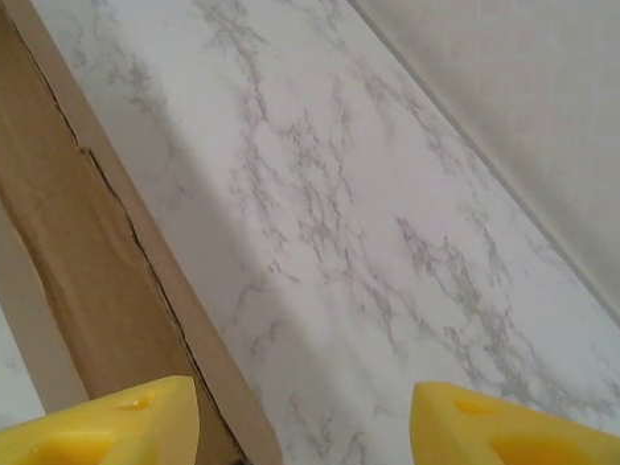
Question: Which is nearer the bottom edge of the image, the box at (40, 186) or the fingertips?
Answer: the fingertips

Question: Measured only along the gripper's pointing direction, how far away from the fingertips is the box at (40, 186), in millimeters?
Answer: 141

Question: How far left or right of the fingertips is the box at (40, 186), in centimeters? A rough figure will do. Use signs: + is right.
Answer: -12

